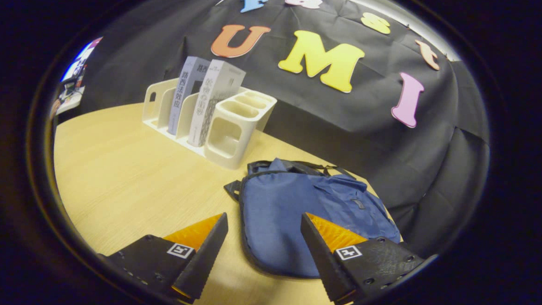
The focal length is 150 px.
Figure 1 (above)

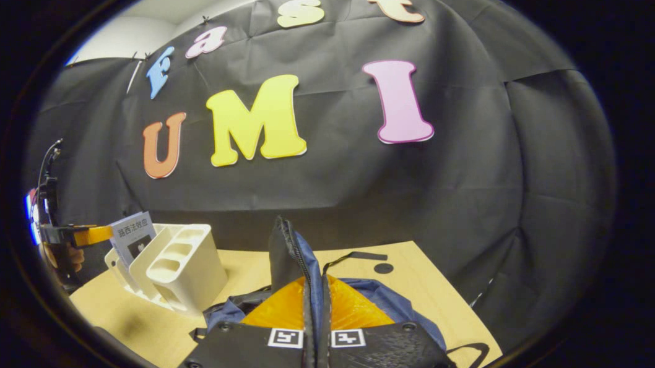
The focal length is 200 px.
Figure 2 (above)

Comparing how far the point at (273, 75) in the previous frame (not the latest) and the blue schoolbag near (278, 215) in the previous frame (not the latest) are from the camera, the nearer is the blue schoolbag near (278, 215) in the previous frame (not the latest).
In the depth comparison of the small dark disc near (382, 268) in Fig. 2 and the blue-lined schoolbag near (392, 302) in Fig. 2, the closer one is the blue-lined schoolbag.
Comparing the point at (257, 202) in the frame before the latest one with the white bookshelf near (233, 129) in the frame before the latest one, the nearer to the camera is the point at (257, 202) in the frame before the latest one.
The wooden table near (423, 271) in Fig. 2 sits 458 millimeters from the camera.
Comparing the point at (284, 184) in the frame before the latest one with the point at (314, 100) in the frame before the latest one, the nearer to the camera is the point at (284, 184) in the frame before the latest one.
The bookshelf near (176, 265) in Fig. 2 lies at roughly 310 millimeters from the camera.
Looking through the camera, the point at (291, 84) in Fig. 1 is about 603 millimeters away.
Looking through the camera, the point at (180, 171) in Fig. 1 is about 267 millimeters away.
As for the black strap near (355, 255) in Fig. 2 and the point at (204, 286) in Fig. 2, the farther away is the black strap near (355, 255) in Fig. 2.
